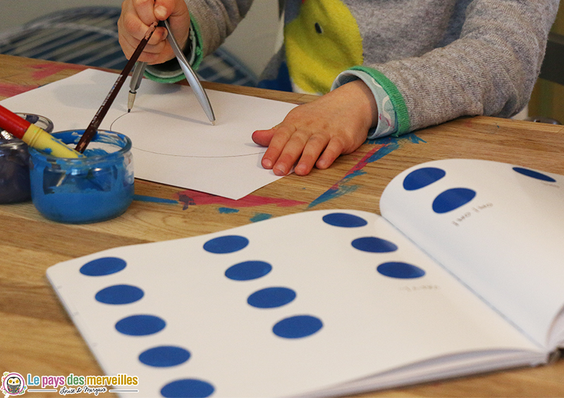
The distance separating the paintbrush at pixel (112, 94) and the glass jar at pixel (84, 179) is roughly 4 in.
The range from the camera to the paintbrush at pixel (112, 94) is 27 in.
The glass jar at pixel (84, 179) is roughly 3 in across.
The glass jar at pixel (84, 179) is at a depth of 24 in.
